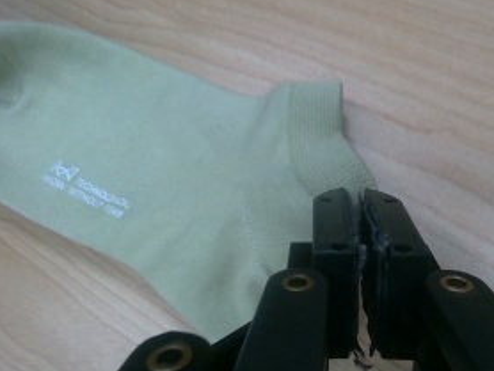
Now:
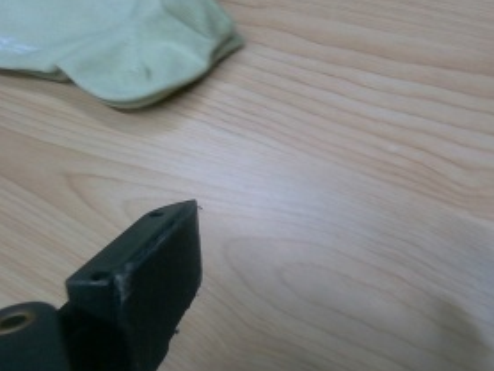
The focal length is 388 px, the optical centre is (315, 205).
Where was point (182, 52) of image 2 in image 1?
hidden
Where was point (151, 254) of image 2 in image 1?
on the gripper
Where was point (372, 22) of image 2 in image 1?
out of view
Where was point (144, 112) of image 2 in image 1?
hidden
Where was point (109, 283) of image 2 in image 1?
on the gripper
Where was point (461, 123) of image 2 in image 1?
out of view
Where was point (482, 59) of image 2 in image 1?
out of view
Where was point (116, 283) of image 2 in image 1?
on the gripper
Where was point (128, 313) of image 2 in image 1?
on the gripper
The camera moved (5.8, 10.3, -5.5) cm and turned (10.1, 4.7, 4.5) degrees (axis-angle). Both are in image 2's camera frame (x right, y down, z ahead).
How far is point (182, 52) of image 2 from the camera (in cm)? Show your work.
Match in image 1: hidden, so can't triangulate
Depth by eye ≈ 17.6 cm
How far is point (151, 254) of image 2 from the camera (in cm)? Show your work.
Match in image 1: it moves with the camera, so can't triangulate
Depth by eye ≈ 7.2 cm
